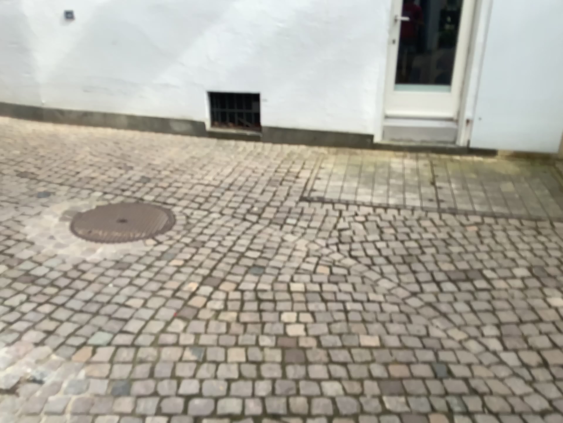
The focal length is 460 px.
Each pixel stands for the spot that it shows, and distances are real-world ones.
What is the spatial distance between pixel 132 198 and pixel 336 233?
5.61 ft

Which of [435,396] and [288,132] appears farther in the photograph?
[288,132]

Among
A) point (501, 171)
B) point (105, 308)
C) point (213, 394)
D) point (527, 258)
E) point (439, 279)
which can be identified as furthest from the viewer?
point (501, 171)

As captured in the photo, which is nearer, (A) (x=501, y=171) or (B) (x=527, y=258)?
(B) (x=527, y=258)

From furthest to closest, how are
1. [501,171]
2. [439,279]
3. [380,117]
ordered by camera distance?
1. [380,117]
2. [501,171]
3. [439,279]

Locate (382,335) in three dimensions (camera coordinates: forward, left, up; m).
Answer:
(2.28, -0.52, -0.60)

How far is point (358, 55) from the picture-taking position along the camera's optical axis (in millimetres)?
4496

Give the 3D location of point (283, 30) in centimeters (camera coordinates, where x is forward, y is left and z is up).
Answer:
(457, -7, 178)

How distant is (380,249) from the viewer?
3.09 m

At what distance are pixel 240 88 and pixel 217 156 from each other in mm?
812

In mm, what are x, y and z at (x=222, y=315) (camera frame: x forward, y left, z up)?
(2371, 278, -526)

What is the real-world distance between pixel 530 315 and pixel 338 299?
3.28ft

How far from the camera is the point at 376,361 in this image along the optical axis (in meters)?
2.10

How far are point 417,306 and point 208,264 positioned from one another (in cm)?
124

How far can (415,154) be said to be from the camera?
4586 mm

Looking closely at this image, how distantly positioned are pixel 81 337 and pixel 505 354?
199cm

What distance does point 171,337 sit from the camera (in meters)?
2.19

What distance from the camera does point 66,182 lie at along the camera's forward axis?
4020mm

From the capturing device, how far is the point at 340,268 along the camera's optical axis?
2854mm

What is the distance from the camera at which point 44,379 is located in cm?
191

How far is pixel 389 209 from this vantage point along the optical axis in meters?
3.62

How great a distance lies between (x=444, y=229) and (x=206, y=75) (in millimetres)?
2980

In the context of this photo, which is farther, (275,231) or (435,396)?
(275,231)
